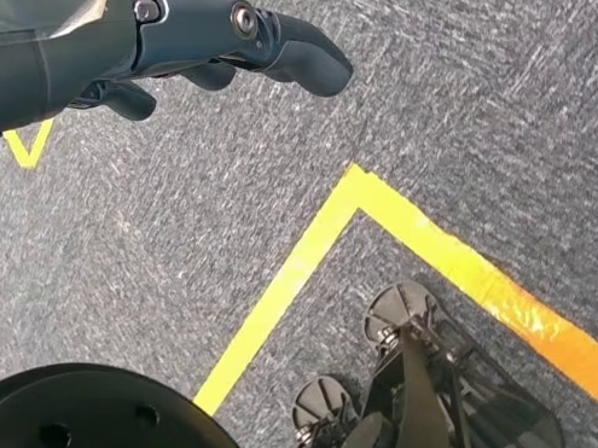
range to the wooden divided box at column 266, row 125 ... no wooden divided box in view
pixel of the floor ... column 550, row 98
